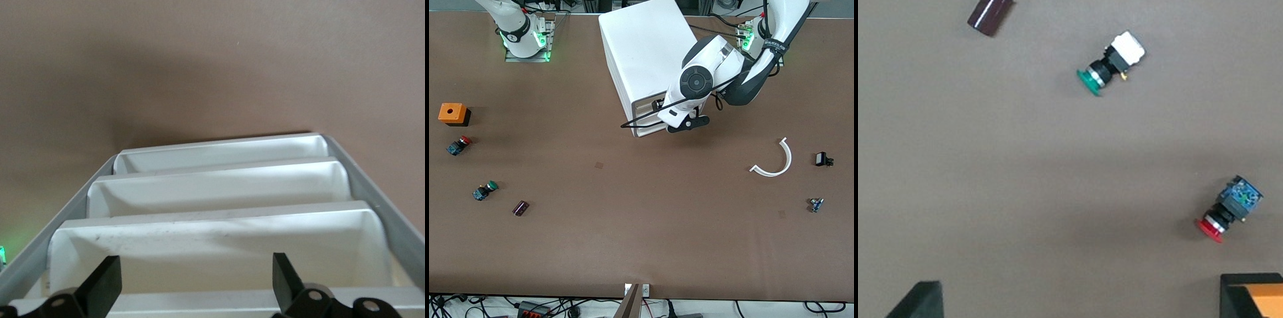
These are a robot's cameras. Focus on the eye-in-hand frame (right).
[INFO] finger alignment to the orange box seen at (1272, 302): Right 0.19 meters, then down 0.18 meters
